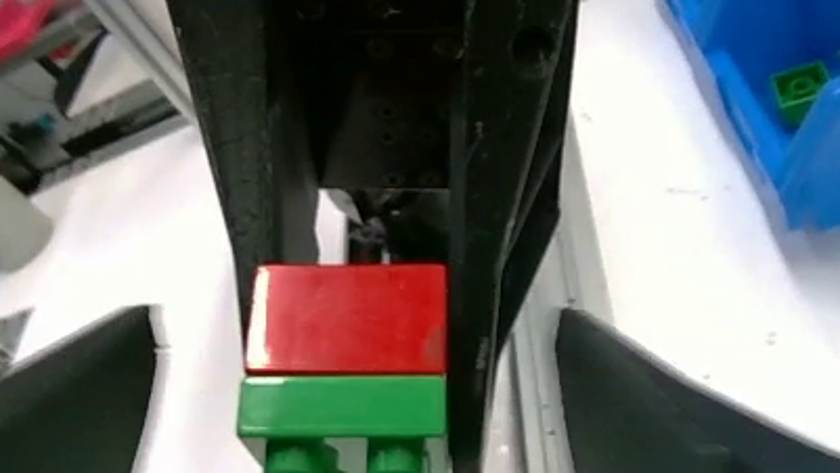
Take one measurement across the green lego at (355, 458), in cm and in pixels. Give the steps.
Physical size ≈ 3.0 cm
Edge pixels: (259, 460), (447, 458)
Size in the image = √((447 − 259)² + (460 − 458)²) = 188 px
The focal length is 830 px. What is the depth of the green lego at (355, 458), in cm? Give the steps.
Distance from the camera = focal length × physical size / size in the image = 830 × 3.0 / 188 = 13.2 cm
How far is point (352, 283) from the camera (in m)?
0.133
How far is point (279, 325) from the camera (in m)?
0.131
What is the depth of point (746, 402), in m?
0.435
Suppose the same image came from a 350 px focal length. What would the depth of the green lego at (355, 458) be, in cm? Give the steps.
Distance from the camera = focal length × physical size / size in the image = 350 × 3.0 / 188 = 5.6 cm
